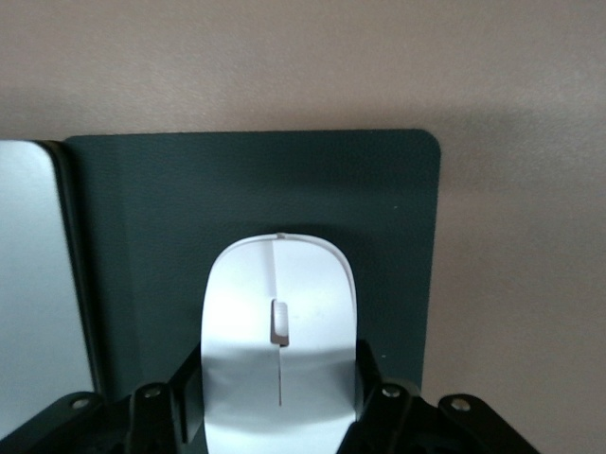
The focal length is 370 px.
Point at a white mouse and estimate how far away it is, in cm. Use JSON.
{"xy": [278, 342], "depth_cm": 13.1}
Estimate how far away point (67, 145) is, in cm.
15.2
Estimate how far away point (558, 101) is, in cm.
14.8
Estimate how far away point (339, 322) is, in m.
0.132
